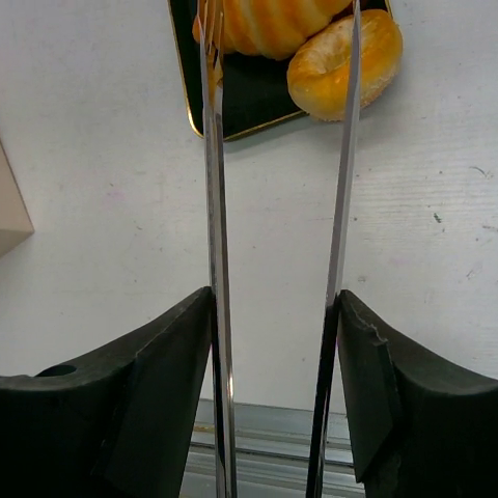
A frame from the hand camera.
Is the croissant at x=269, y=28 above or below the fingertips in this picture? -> Above.
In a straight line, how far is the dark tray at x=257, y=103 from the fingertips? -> 10.0 in.
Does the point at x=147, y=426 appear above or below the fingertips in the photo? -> Below.
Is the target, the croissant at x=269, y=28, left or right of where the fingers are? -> Left.
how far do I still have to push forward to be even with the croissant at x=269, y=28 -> 9.3 in.
